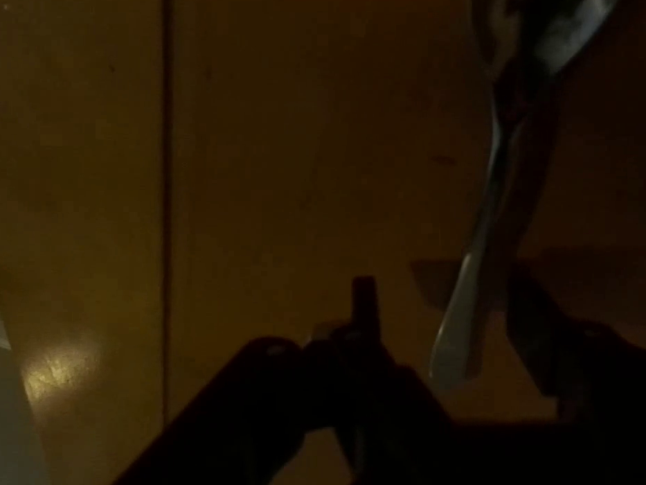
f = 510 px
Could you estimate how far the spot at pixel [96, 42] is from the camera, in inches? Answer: 6.0 in or so.
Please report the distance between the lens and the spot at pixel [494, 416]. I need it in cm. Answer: That's 21.1 cm.
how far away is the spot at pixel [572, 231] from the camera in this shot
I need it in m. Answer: Approximately 0.152 m.
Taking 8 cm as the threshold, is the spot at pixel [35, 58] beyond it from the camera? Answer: Yes
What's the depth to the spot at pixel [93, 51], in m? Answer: Around 0.153 m.
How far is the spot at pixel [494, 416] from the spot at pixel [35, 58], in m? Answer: I get 0.211 m.
